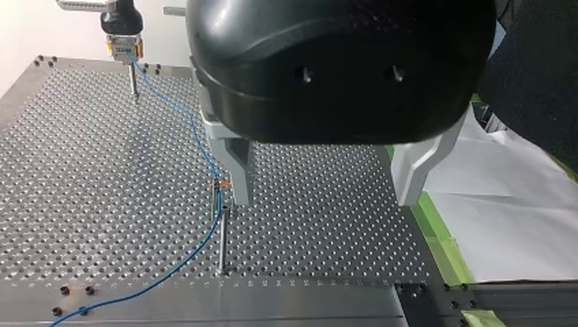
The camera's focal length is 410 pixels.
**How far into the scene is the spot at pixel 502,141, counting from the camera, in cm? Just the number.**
102.6

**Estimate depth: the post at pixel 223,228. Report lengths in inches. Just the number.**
24.0

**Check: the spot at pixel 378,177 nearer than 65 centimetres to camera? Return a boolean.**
false

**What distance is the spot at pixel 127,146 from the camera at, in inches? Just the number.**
30.6

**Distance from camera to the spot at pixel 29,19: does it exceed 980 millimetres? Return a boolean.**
true

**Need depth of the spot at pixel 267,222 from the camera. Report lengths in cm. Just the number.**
67.5

